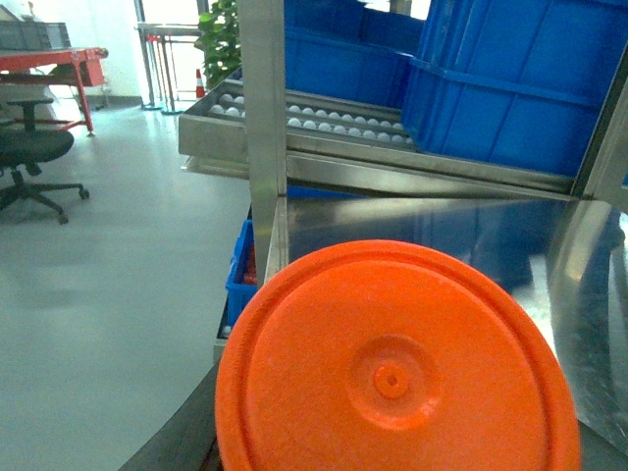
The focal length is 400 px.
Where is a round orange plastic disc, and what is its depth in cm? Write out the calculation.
Position in the image: (380, 357)
Edge pixels: (224, 355), (552, 355)
Apparent span = 552 - 224 = 328 px
Real span ≈ 5.5 cm
Distance from the camera = focal length · real span / apparent span = 400 · 5.5 / 328 = 6.7 cm
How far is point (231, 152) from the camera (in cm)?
72.5
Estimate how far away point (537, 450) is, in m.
0.06
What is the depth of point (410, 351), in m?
0.07
